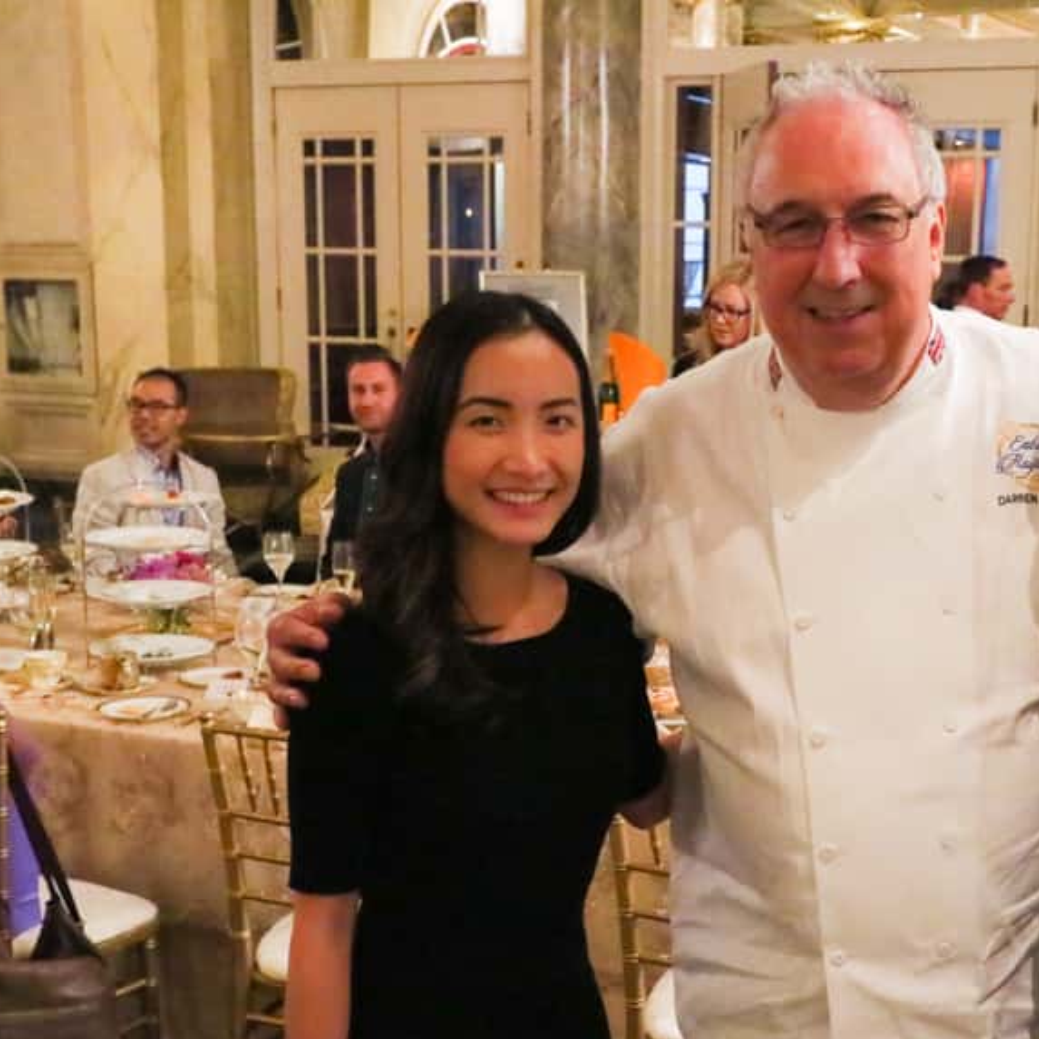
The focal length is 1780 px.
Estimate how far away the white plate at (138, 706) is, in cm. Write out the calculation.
Opposite edges: (97, 709), (190, 708)
Real span ~ 17.4 cm
Span in the image = sqrt((190 - 97)**2 + (709 - 708)**2) = 93 px
Distance = focal length * real span / span in the image = 1780 * 17.4 / 93 = 333.0 cm
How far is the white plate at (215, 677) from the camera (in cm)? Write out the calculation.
Opposite edges: (178, 679), (250, 673)
Real span ~ 14.7 cm
Span in the image = sqrt((250 - 178)**2 + (679 - 673)**2) = 72 px
Distance = focal length * real span / span in the image = 1780 * 14.7 / 72 = 363.4 cm
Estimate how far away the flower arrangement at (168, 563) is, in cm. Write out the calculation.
Opposite edges: (124, 573), (212, 576)
Real span ~ 20.5 cm
Span in the image = sqrt((212 - 124)**2 + (576 - 573)**2) = 88 px
Distance = focal length * real span / span in the image = 1780 * 20.5 / 88 = 414.7 cm
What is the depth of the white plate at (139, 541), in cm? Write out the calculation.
Opposite edges: (84, 541), (209, 536)
Real span ~ 29.3 cm
Span in the image = sqrt((209 - 84)**2 + (541 - 536)**2) = 125 px
Distance = focal length * real span / span in the image = 1780 * 29.3 / 125 = 417.2 cm
